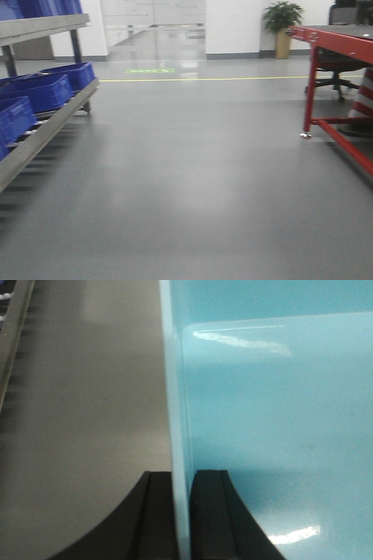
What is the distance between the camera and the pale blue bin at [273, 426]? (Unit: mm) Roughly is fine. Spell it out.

one hundred seventy-nine millimetres

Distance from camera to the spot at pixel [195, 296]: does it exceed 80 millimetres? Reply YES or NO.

YES

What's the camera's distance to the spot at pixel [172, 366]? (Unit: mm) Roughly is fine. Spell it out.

one hundred three millimetres

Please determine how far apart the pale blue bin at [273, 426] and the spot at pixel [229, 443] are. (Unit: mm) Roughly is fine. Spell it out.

thirty millimetres

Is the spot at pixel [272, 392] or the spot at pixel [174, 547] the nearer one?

the spot at pixel [174, 547]

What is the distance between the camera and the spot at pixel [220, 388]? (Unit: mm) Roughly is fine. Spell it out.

one hundred eighty-eight millimetres

